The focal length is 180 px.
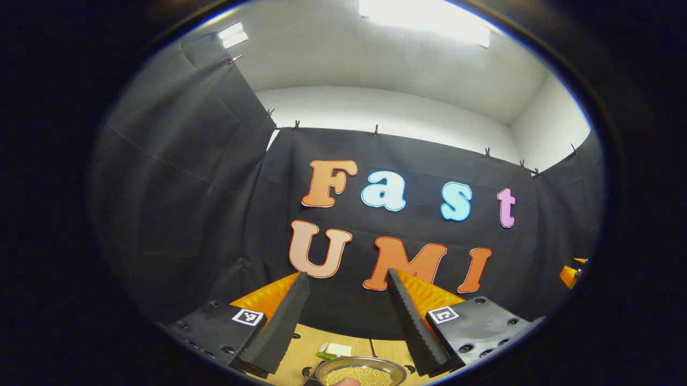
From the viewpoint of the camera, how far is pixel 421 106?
1629 millimetres

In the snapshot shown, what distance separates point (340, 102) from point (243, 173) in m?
1.523

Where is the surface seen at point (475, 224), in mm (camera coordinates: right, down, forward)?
(646, 171, 640)

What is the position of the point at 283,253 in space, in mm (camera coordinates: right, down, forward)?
(-300, 347, 781)

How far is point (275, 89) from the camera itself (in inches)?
77.08

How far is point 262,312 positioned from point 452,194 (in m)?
0.893

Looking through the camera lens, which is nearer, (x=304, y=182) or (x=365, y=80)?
(x=304, y=182)

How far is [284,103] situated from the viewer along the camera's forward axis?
1818mm

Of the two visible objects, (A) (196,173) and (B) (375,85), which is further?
(B) (375,85)

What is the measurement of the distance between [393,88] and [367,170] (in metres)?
1.643

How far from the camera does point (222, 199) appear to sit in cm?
63.2

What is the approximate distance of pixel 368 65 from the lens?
54.26 inches

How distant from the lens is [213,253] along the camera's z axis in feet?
1.814

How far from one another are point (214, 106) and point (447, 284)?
133.8 cm

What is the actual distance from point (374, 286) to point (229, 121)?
107.2cm

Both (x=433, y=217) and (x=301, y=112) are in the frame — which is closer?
(x=433, y=217)

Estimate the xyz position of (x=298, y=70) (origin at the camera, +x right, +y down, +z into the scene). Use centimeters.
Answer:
(-55.4, -176.3, 157.6)

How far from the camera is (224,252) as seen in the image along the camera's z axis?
620 millimetres

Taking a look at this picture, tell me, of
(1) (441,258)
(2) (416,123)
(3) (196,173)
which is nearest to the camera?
(3) (196,173)

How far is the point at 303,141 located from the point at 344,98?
1.203 meters

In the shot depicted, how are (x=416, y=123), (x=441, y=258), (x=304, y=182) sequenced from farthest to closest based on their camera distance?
(x=416, y=123)
(x=304, y=182)
(x=441, y=258)

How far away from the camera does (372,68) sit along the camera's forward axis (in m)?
1.420

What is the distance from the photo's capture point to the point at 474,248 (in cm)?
58.8
